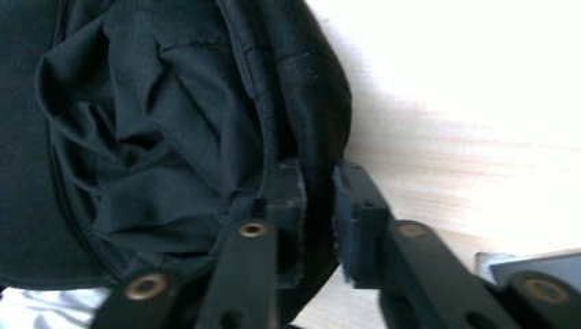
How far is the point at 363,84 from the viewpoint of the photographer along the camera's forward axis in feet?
0.497

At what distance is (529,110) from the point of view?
123 millimetres

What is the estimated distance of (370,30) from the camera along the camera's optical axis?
0.148 m

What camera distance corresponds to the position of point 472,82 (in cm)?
13.1

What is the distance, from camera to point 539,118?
12.2cm

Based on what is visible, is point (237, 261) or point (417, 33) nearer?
point (237, 261)

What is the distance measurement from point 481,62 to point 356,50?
5.6 centimetres

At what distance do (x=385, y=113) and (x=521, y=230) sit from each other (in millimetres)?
78

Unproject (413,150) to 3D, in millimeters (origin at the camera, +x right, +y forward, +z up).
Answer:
(60, 144, 7)

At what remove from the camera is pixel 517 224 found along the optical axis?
0.420 ft

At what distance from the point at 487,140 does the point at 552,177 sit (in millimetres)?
28

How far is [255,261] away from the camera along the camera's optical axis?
6.1 centimetres

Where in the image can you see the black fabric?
[170,137]

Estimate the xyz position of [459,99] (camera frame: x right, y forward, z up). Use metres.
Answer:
(0.077, 0.134, 0.029)

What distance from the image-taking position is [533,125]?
0.404 ft

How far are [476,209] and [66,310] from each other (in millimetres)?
378

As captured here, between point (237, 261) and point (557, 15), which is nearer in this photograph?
point (237, 261)
